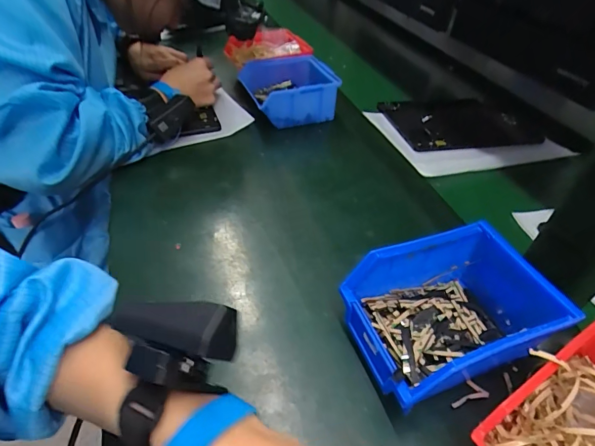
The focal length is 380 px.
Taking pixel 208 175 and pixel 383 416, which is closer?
pixel 383 416

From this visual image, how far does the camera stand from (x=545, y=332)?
25.4 cm

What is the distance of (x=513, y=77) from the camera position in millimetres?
1016

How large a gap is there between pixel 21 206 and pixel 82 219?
0.266 feet

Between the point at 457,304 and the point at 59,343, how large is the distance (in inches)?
12.08

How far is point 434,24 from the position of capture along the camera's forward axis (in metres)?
0.85

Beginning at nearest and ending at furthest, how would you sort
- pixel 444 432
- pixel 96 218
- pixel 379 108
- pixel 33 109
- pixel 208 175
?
pixel 444 432 < pixel 33 109 < pixel 208 175 < pixel 96 218 < pixel 379 108

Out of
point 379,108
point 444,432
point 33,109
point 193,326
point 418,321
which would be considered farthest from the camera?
point 379,108

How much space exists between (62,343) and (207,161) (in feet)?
1.17

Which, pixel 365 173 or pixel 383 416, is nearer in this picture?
pixel 383 416

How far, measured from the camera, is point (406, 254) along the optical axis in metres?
0.31

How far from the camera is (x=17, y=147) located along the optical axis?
1.344 ft

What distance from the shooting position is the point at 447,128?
64.8cm

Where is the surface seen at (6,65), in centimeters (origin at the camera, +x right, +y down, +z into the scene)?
(-29.7, -16.1, 38.4)

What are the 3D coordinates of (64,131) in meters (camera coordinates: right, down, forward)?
(-0.260, -0.102, 0.421)

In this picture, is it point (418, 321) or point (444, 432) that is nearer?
point (444, 432)

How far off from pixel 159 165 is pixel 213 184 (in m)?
0.09

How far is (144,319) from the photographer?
212 millimetres

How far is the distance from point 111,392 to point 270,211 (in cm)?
26.5

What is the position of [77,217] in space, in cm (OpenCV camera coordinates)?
(-33.2, -0.8, 56.8)

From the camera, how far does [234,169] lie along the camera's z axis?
51.5 centimetres

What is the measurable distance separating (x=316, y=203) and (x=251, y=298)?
0.470 feet

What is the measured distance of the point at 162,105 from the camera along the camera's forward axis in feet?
1.78
